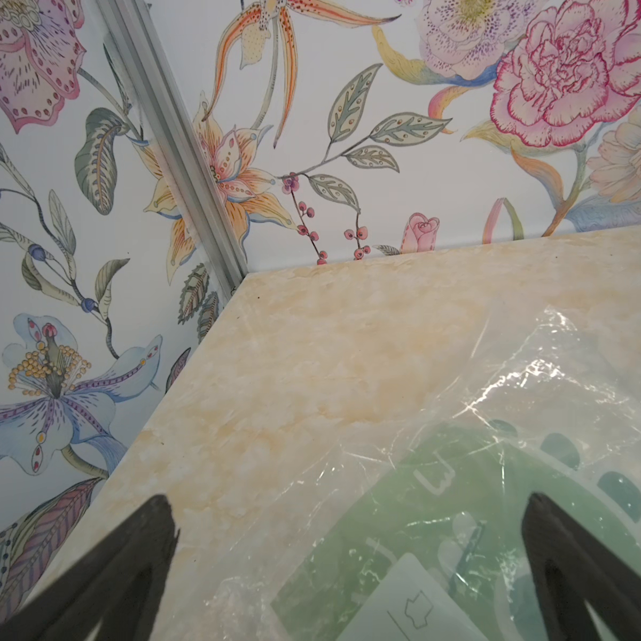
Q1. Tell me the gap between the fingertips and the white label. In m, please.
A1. about 0.120 metres

